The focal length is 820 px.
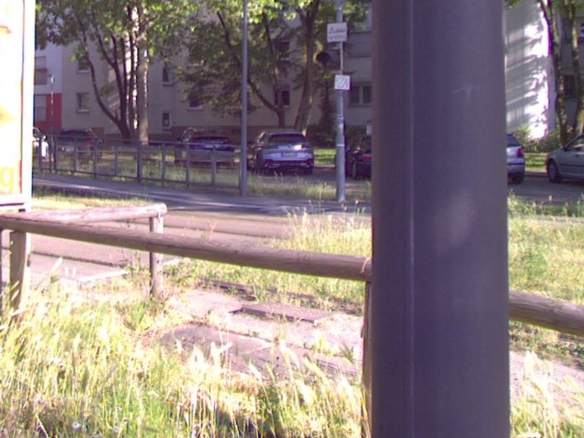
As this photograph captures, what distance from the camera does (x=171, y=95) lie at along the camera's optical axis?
52.7 metres

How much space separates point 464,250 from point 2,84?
5560 millimetres

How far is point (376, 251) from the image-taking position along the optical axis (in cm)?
904

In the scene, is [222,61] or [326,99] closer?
[222,61]

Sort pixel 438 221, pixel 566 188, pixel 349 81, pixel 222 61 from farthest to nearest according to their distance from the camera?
1. pixel 349 81
2. pixel 222 61
3. pixel 566 188
4. pixel 438 221

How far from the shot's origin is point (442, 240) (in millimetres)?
10452

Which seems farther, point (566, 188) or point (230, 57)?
point (230, 57)

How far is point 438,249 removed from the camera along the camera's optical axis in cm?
910

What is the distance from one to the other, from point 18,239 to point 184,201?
6124 mm

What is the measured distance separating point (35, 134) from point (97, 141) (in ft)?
42.4

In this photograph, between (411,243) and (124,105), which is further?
(124,105)

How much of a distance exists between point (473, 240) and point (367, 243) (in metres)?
1.88

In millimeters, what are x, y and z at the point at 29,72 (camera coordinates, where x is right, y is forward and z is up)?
(-1964, 5878, 1051)

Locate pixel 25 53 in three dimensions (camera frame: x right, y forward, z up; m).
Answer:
(-2.00, 5.86, 1.19)

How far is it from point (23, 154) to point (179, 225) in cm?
612

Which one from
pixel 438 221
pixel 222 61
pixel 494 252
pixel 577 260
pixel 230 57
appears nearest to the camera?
pixel 577 260

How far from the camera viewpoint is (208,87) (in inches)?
1810

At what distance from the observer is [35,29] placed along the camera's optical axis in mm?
6012

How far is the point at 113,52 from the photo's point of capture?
141ft

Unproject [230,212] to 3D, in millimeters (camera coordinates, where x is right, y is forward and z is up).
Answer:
(-1056, 14070, 103)

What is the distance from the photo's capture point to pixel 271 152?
26179mm

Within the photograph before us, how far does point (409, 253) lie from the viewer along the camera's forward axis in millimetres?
9005

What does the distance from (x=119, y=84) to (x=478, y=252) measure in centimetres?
3589
